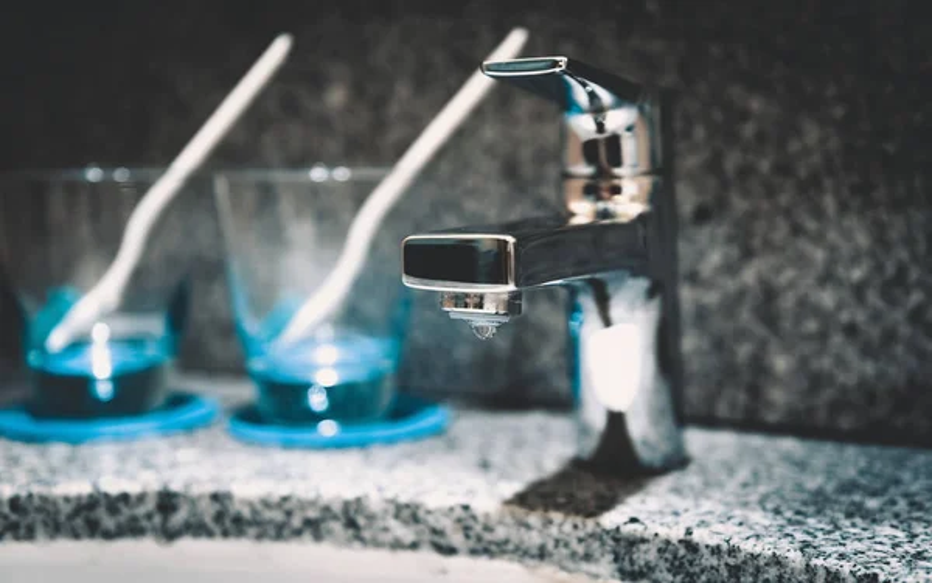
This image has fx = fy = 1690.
**Does the clear glass tumbler seen at <292, 272> fit in 3.1 centimeters of space side to side?
A) Yes
B) No**
B

**What's the camera depth reading for the blue coaster seen at <345, 436>?
A) 67 centimeters
B) 111 centimeters**
A

**What is the maximum extent of the clear glass tumbler seen at <292, 272>?
A) 5 centimeters
B) 3 centimeters
C) 10 centimeters**
C

**Say which is more distant from the camera: the clear glass tumbler seen at <292, 272> or the faucet lever handle seen at <569, 83>.
A) the faucet lever handle
B) the clear glass tumbler**
B

**Estimate how far from the lens the white toothbrush seen at <392, 196> is.
A) 67 centimeters
B) 35 centimeters**
A

**Estimate the physical length of the blue coaster seen at <345, 436> from the picture.
A) 5 centimeters
B) 9 centimeters**
B

**Estimate the true distance between the faucet lever handle seen at <569, 83> and the white toothbrush seen at <392, 196>.
A) 13 centimeters
B) 20 centimeters**
A

